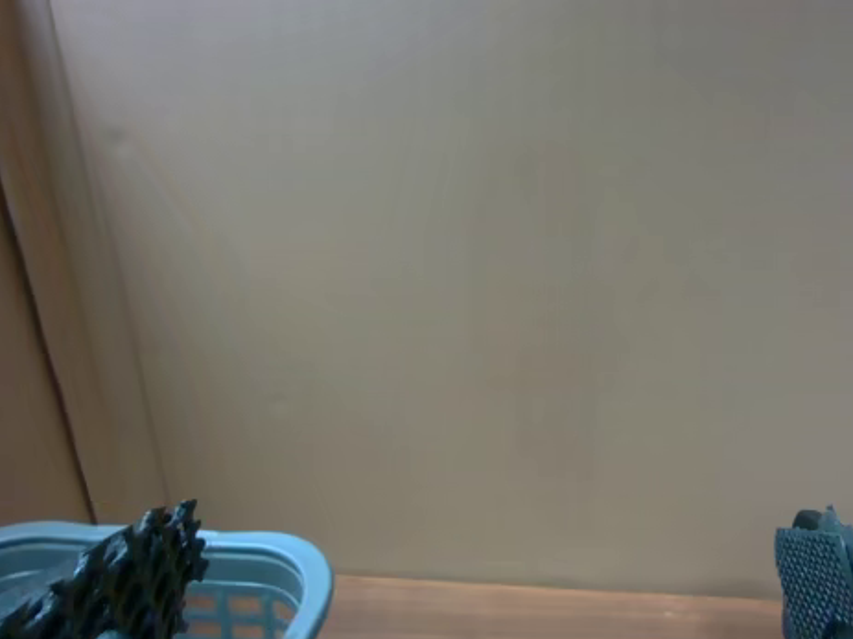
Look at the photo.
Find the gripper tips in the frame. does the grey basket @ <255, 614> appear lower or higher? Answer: The grey basket @ <255, 614> is lower in the frame.
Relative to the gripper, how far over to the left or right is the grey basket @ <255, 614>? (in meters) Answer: I'd say 0.166 m to the left.
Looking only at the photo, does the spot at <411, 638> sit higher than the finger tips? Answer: No.
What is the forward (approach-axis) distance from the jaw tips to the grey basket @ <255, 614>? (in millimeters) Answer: Approx. 221 mm.
